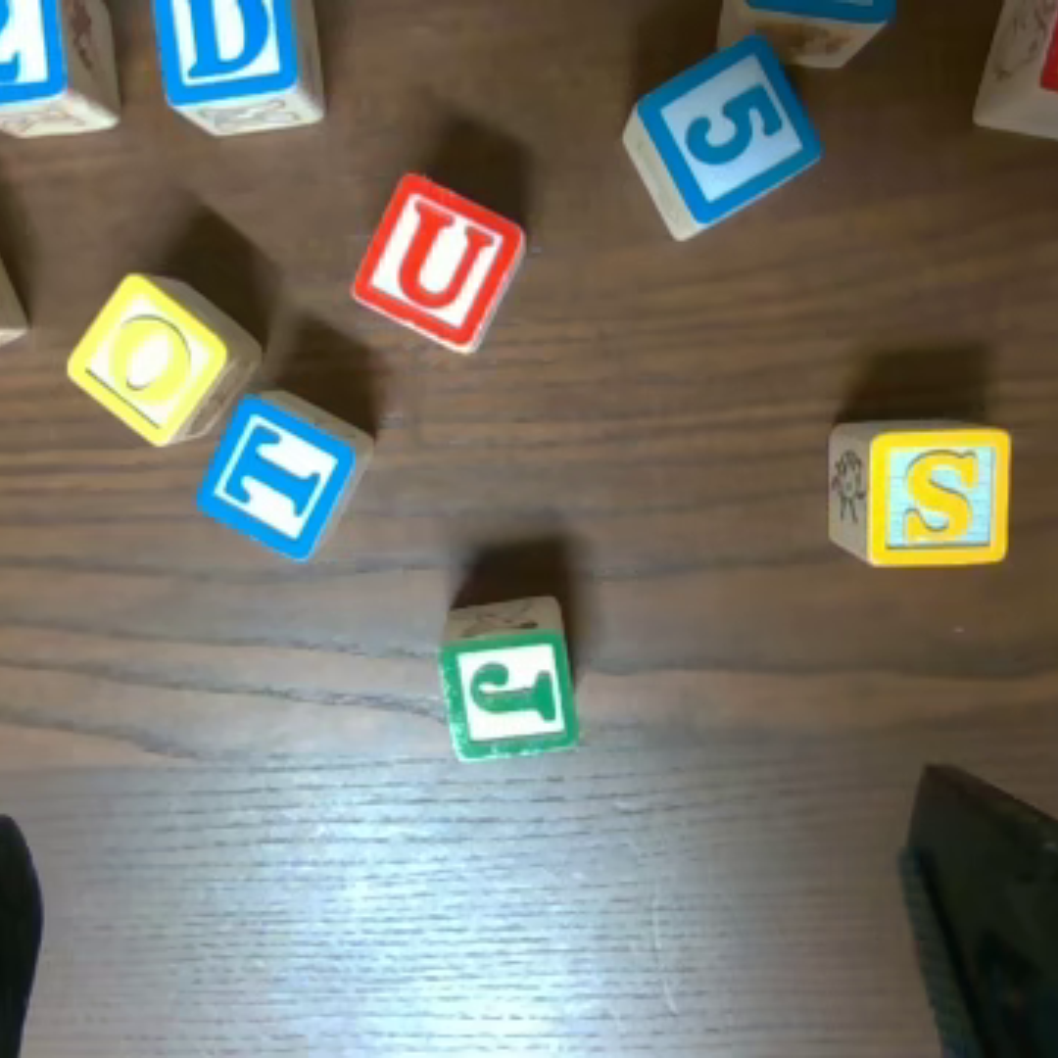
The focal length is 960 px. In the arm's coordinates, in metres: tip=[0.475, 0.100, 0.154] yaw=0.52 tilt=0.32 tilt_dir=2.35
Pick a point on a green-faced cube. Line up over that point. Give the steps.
Green-faced cube: pixel (504, 642)
Spot straight below the gripper: (495, 585)
Error right in the picture ≈ 0.004 m
Error up in the picture ≈ -0.008 m
Picture right, in the arm's axes = (cos(yaw), sin(yaw)) = (cos(0.52), sin(0.52)) = (0.868, 0.497)
Picture up, in the arm's axes = (-sin(yaw), cos(yaw)) = (-0.497, 0.868)
Move = error right × picture right + error up × picture up = 0.004 × (0.868, 0.497) + (-0.008) × (-0.497, 0.868) = (0.007, -0.005) m
Goal = tip + move = (0.475, 0.100) + (0.007, -0.005) = (0.482, 0.095) m
Length of the move = √(0.007² + (-0.005)²) = 0.009 m
Lined up before the move (within 0.02 m)? 0.009 < 0.02, so yes
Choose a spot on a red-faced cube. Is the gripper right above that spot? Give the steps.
Red-faced cube: pixel (439, 265)
Spot straight below the gripper: (495, 585)
Error right in the picture ≈ -0.012 m
Error up in the picture ≈ 0.078 m
Picture right, in the arm's axes = (cos(yaw), sin(yaw)) = (cos(0.52), sin(0.52)) = (0.868, 0.497)
Picture up, in the arm's axes = (-sin(yaw), cos(yaw)) = (-0.497, 0.868)
Move = error right × picture right + error up × picture up = -0.012 × (0.868, 0.497) + 0.078 × (-0.497, 0.868) = (-0.049, 0.062) m
Goal = tip + move = (0.475, 0.100) + (-0.049, 0.062) = (0.426, 0.162) m
Length of the move = √((-0.049)² + 0.062²) = 0.079 m
Lined up (within 0.02 m)? 0.079 ≥ 0.02, so no
